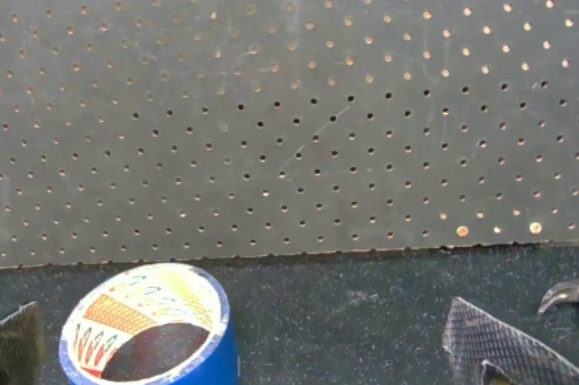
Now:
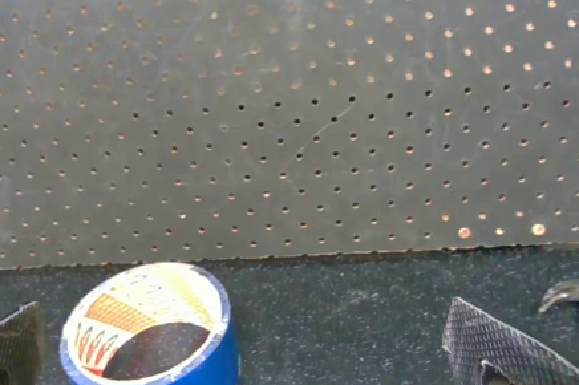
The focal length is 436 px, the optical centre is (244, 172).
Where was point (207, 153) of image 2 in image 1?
[207, 152]
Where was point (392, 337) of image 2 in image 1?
[391, 338]
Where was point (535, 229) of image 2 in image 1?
[532, 227]
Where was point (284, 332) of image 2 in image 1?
[284, 333]
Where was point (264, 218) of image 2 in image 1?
[264, 217]
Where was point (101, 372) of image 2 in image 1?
[100, 373]
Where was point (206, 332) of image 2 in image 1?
[205, 333]
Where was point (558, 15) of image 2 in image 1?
[555, 15]
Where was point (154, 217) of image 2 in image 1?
[155, 215]
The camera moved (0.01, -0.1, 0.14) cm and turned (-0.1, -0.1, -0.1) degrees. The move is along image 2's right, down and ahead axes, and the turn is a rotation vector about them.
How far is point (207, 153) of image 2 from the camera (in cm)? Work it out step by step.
In image 1: (207, 152)
Lens distortion: small
With the camera's turn undone = (207, 152) rotated by (0.1, 0.1, 0.1) degrees = (208, 151)
Disparity in y = 151 - 153 = -2 px, too small to triangulate
Depth by eye ≈ 31.9 cm
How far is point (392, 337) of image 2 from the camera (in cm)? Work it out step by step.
In image 1: (391, 338)
Lens distortion: small
With the camera's turn undone = (391, 338) rotated by (0.1, 0.1, 0.1) degrees = (391, 337)
Disparity in x = 391 - 392 = -1 px, too small to triangulate
Depth by eye ≈ 26.4 cm
